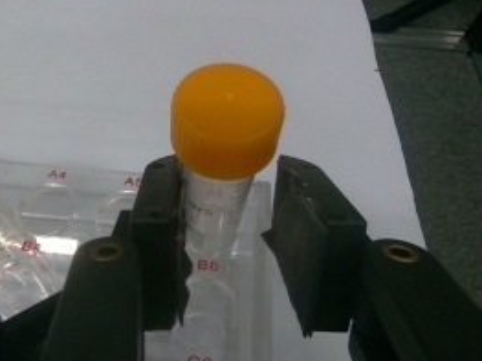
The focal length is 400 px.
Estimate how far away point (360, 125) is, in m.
0.224
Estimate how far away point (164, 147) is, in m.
0.216
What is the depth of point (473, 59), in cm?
114.3
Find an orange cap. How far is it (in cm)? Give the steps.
Position in the image: (226, 101)
Edge pixels: (227, 65), (227, 178)
Apparent span = 178 - 65 = 113 px
Real span ≈ 1.8 cm
Distance from the camera = focal length × real span / apparent span = 400 × 1.8 / 113 = 6.4 cm
